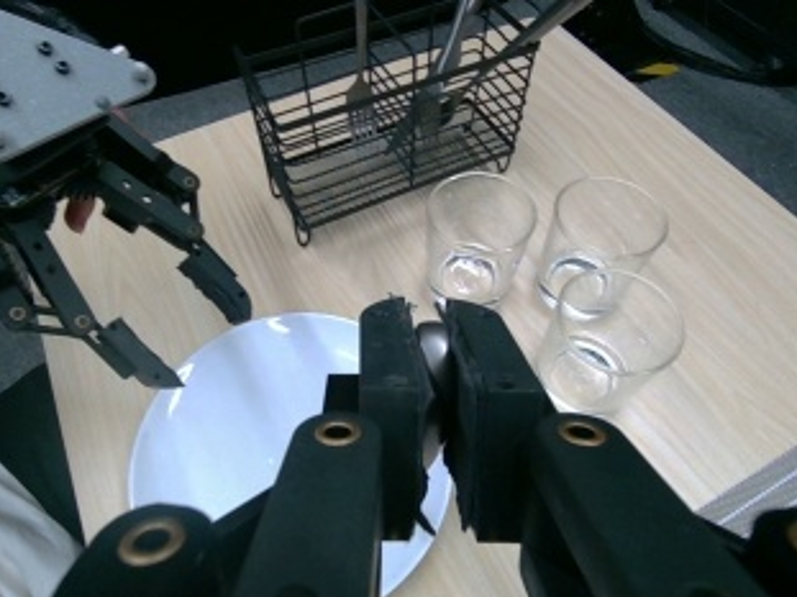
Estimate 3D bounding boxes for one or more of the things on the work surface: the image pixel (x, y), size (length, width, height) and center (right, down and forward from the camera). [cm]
clear drinking glass: [608, 331]; [7.5, 7.3, 8.5]; [12.9, 3.3, 36.8] cm
clear drinking glass: [480, 224]; [7.7, 7.3, 8.5]; [5.3, -3.7, 41.2] cm

